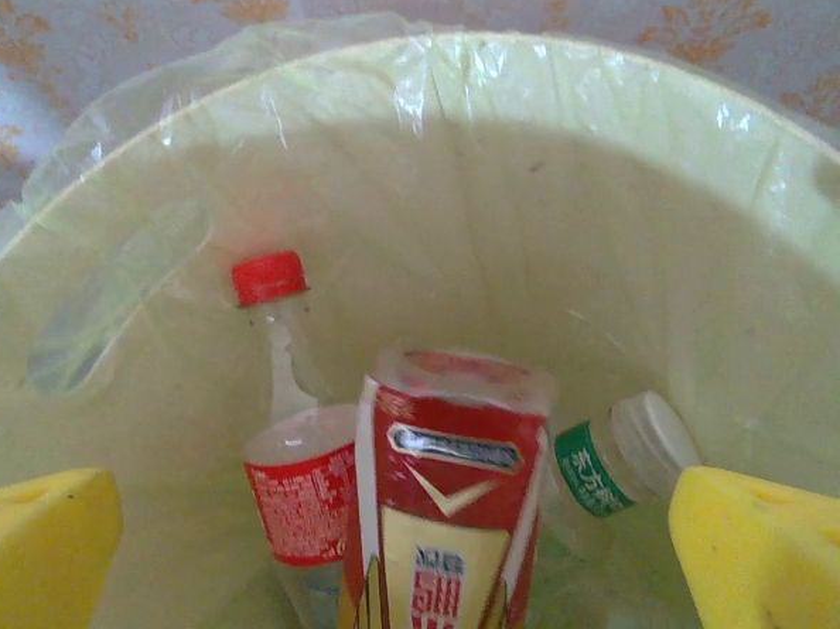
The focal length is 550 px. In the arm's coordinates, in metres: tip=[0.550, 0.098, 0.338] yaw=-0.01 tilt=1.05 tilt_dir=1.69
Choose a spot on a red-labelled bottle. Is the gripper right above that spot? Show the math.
Red-labelled bottle: at (306, 499)
Going straight down, the gripper lands at: (450, 552)
Offset right in the picture ≈ -0.062 m
Offset up in the picture ≈ 0.027 m
Picture right, in the arm's axes = (cos(yaw), sin(yaw)) = (cos(-0.01), sin(-0.01)) = (1.000, -0.010)
Picture up, in the arm's axes = (-sin(yaw), cos(yaw)) = (0.010, 1.000)
Move = offset right × picture right + offset up × picture up = -0.062 × (1.000, -0.010) + 0.027 × (0.010, 1.000) = (-0.062, 0.028) m
New position = tip + move = (0.550, 0.098) + (-0.062, 0.028) = (0.488, 0.126) m
Distance to move = √((-0.062)² + 0.028²) = 0.068 m
Lined up (within 0.02 m)? 0.068 ≥ 0.02, so no
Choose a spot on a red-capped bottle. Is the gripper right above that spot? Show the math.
Red-capped bottle: at (282, 419)
Going straight down, the gripper lands at: (450, 552)
Offset right in the picture ≈ -0.074 m
Offset up in the picture ≈ 0.059 m
Picture right, in the arm's axes = (cos(yaw), sin(yaw)) = (cos(-0.01), sin(-0.01)) = (1.000, -0.010)
Picture up, in the arm's axes = (-sin(yaw), cos(yaw)) = (0.010, 1.000)
Move = offset right × picture right + offset up × picture up = -0.074 × (1.000, -0.010) + 0.059 × (0.010, 1.000) = (-0.073, 0.060) m
New position = tip + move = (0.550, 0.098) + (-0.073, 0.060) = (0.477, 0.158) m
Distance to move = √((-0.073)² + 0.060²) = 0.094 m
Lined up (within 0.02 m)? 0.094 ≥ 0.02, so no
